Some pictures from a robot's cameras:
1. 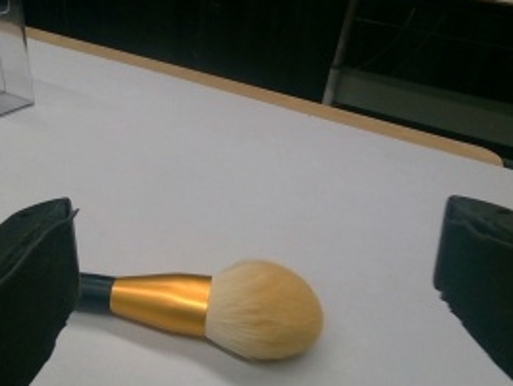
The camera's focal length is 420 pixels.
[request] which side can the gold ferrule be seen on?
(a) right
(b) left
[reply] b
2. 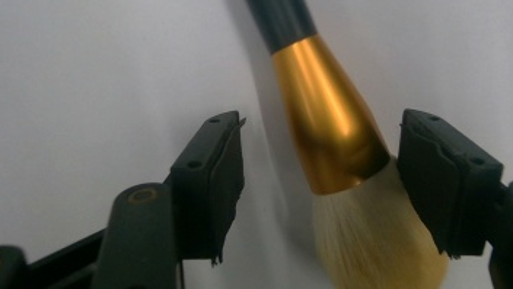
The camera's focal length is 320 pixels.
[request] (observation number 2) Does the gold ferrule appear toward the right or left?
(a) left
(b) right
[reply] b
